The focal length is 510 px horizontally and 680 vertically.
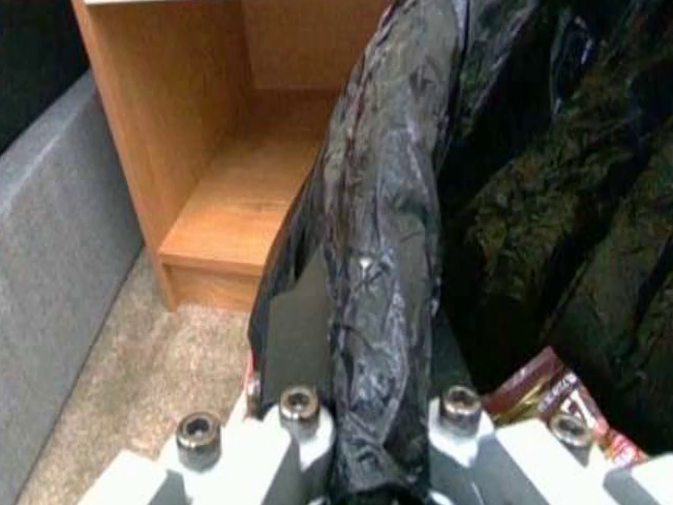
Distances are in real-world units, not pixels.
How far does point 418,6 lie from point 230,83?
63.2 centimetres

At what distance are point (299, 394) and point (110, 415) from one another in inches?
19.65

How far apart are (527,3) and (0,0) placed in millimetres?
520

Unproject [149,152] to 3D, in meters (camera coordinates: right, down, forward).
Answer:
(-0.204, -0.081, 0.542)

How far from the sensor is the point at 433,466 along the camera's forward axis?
3.58 inches

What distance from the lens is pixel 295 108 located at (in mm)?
759

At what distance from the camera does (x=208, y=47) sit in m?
0.65

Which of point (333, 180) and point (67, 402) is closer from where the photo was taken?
point (333, 180)

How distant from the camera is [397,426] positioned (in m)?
0.09

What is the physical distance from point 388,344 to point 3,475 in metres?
0.50

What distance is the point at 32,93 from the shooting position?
52.3cm

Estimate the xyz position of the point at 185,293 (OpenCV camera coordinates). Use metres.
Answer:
(-0.186, 0.038, 0.610)

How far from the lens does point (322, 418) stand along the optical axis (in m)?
0.09

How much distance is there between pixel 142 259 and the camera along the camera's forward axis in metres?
0.67

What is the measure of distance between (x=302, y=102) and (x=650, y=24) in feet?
2.07

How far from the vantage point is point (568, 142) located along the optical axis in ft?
0.60

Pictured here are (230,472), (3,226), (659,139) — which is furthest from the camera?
(3,226)

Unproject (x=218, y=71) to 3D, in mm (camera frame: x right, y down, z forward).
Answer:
(-160, -183, 685)

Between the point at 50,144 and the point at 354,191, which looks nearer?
the point at 354,191

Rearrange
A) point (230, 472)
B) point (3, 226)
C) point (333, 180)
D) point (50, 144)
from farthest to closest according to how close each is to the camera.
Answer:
1. point (50, 144)
2. point (3, 226)
3. point (333, 180)
4. point (230, 472)

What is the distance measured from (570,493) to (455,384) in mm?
30

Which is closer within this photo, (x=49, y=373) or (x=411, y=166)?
(x=411, y=166)

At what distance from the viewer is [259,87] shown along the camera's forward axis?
2.645 ft
